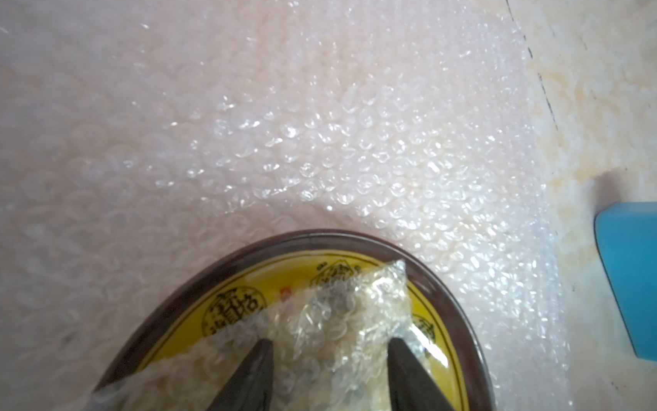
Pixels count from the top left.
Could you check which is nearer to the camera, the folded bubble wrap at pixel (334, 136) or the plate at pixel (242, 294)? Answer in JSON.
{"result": "plate"}
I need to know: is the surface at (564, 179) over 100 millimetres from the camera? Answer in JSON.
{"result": true}
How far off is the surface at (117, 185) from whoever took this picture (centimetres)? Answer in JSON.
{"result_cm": 8.8}
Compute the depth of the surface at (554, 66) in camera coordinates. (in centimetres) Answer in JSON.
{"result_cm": 20.3}
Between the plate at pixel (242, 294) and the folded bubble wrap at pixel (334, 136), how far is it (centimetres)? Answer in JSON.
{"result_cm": 7.4}
